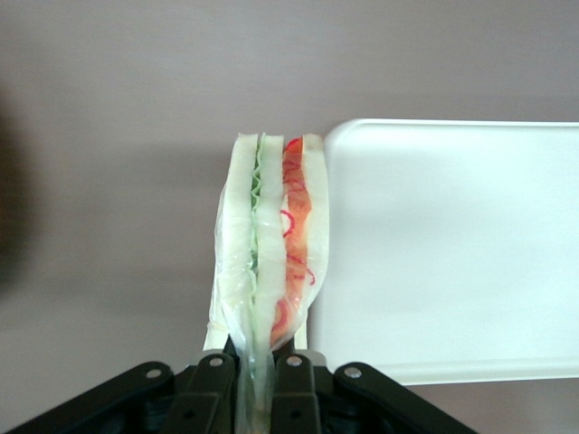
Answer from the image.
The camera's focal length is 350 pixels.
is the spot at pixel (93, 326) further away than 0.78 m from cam No
